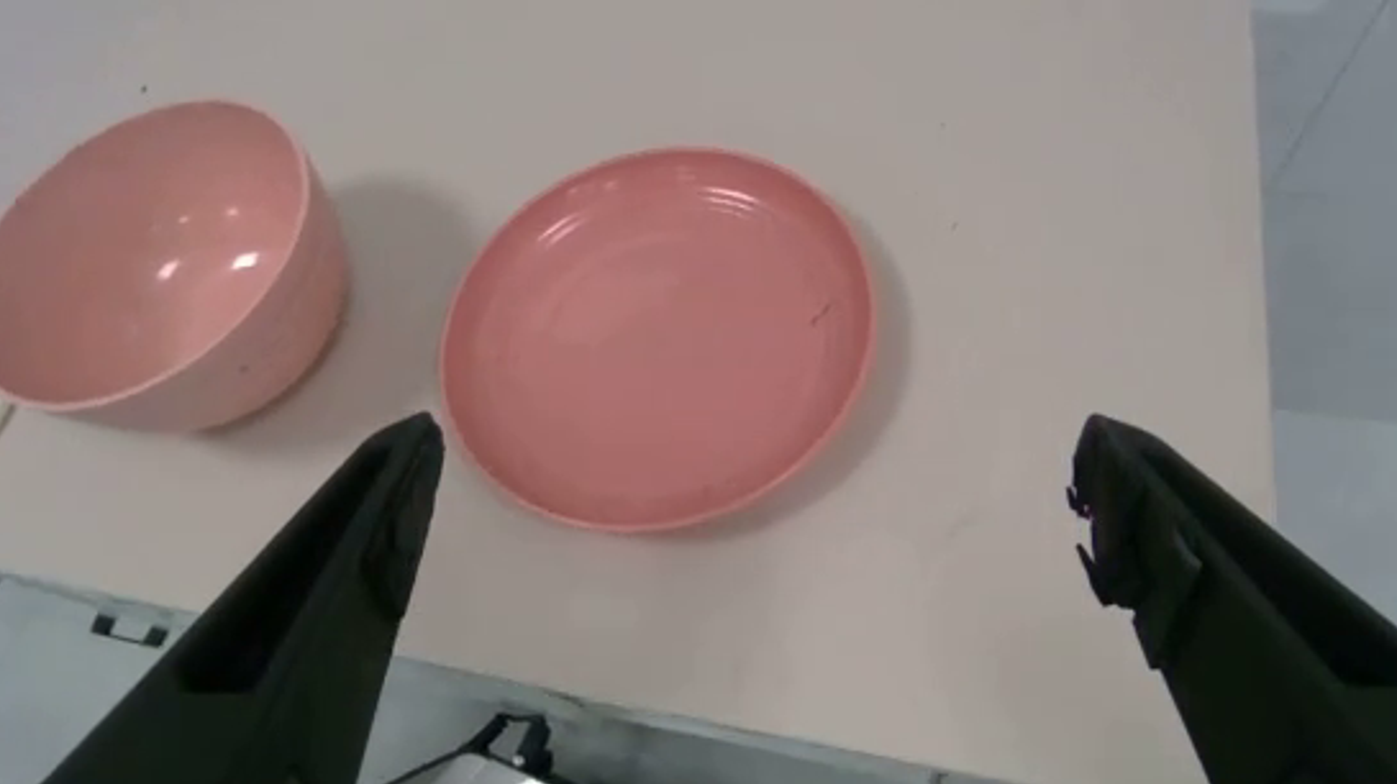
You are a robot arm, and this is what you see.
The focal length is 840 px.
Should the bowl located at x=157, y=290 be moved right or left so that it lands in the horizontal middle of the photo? right
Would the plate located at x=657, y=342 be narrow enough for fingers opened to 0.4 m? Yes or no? Yes.
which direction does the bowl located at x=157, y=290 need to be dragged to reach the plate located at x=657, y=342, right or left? right
